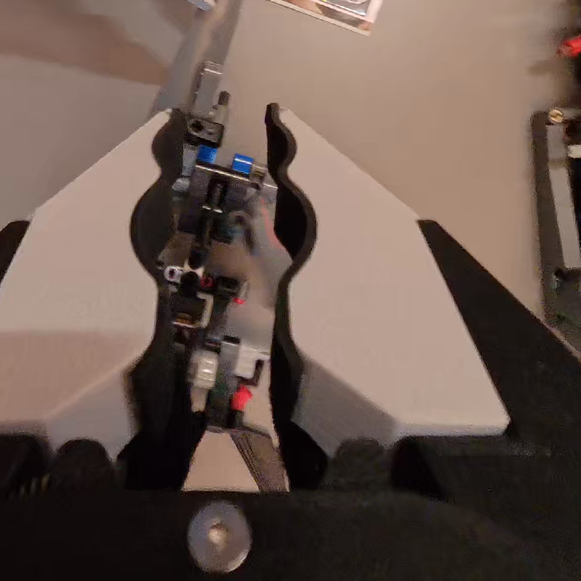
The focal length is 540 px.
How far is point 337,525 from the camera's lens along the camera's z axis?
0.058 meters

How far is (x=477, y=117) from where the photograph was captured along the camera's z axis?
25.3 cm

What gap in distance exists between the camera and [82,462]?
2.42 inches

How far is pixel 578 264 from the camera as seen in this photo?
0.257m

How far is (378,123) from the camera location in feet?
0.811

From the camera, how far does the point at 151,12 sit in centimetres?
21.9

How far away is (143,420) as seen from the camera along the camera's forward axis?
7.8 cm

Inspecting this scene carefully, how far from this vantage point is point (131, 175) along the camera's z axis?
0.099 meters
